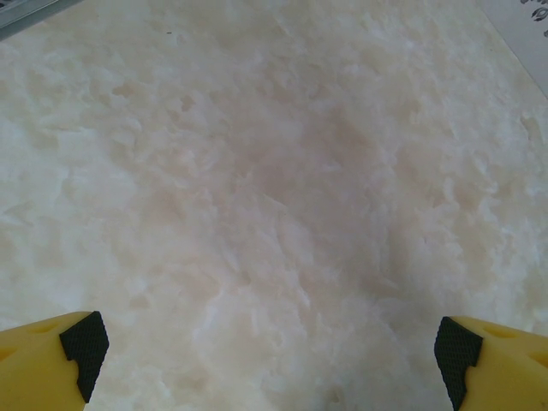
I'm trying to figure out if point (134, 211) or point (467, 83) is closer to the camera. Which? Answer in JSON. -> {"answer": "point (134, 211)"}
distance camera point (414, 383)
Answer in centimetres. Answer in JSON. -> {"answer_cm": 29.9}
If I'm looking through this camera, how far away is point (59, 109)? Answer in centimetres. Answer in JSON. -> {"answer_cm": 24.2}
